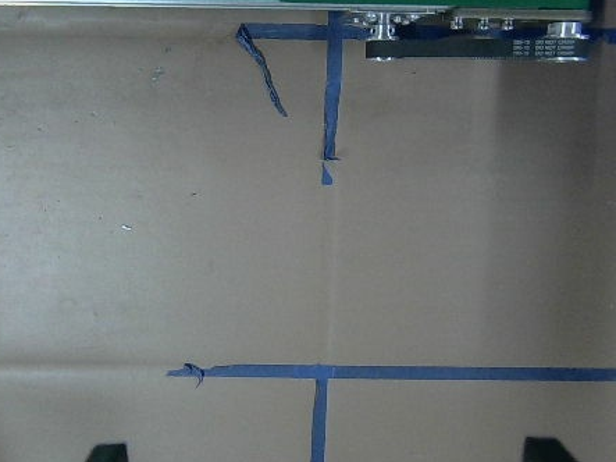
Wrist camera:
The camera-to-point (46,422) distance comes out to 0.475 meters.
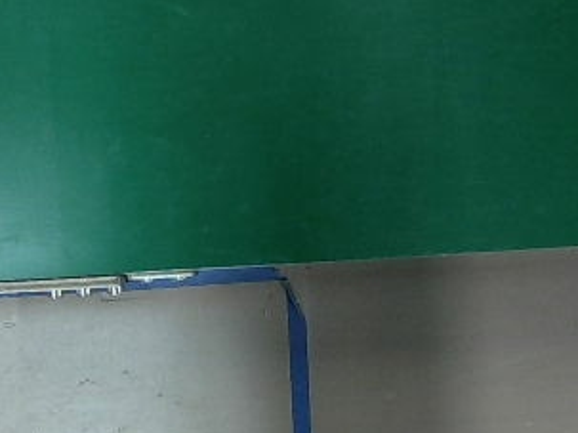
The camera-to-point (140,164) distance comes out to 0.407 meters.
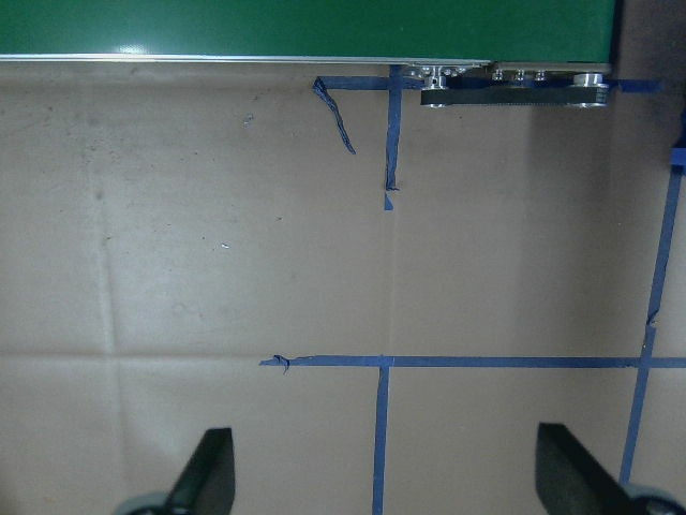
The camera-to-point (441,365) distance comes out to 0.459 meters.
